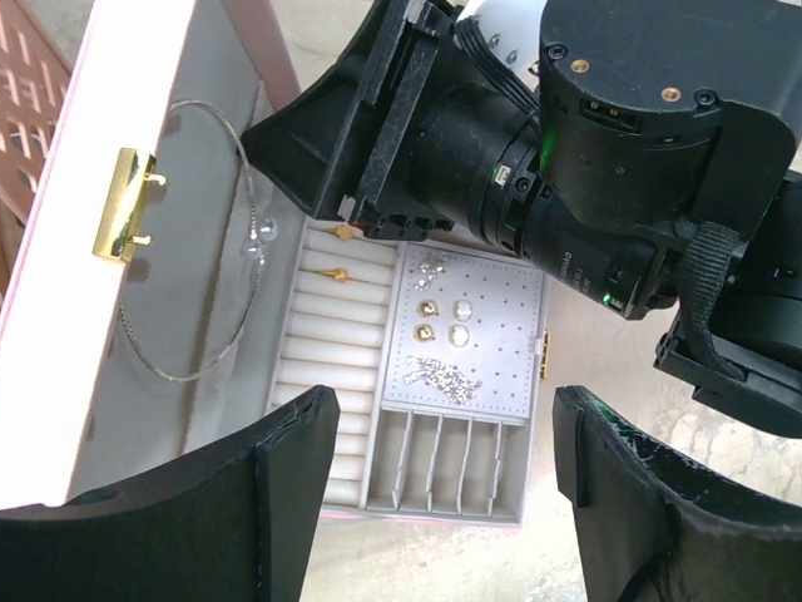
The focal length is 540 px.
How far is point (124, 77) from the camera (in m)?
0.154
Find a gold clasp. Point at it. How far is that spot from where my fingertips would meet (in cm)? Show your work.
Where the fingertips would meet: at (452, 397), depth ≈ 14.8 cm
Gold clasp: at (119, 237), depth ≈ 14.4 cm
Forward = object depth - fingertip depth = 14.4 - 14.8 = -0.4 cm
Right of the fingertips ≈ -9.0 cm
Down from the fingertips ≈ -4.3 cm
Straight-line distance = sqrt(forward^2 + right^2 + down^2) = sqrt((-0.4)^2 + (-9.0)^2 + (-4.3)^2) = 10.0 cm
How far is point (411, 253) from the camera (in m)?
0.350
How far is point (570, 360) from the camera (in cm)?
46.1
